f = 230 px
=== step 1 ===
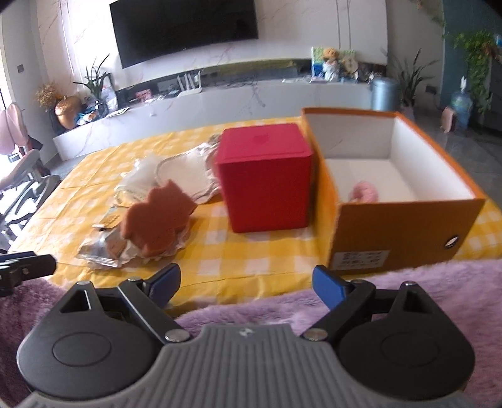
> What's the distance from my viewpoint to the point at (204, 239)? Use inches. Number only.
13.2
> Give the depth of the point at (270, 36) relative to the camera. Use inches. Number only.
58.0
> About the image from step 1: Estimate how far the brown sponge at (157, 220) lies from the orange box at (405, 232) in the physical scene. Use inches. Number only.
12.0
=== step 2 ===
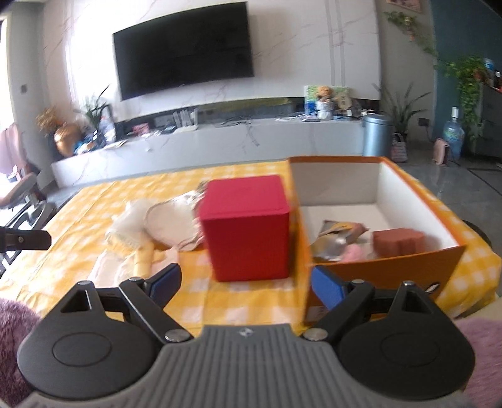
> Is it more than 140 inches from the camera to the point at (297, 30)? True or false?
False
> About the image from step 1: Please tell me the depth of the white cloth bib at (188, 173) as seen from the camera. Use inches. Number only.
17.1
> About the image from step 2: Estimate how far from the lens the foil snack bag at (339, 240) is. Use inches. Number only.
12.4
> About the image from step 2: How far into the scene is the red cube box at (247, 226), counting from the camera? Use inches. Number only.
11.2
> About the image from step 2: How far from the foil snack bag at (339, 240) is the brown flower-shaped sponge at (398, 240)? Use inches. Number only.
3.4
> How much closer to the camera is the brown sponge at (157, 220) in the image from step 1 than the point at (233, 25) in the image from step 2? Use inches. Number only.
42.3
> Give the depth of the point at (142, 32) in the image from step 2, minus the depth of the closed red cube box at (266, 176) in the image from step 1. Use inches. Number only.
42.5
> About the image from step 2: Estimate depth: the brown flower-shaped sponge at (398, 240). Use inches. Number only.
10.1
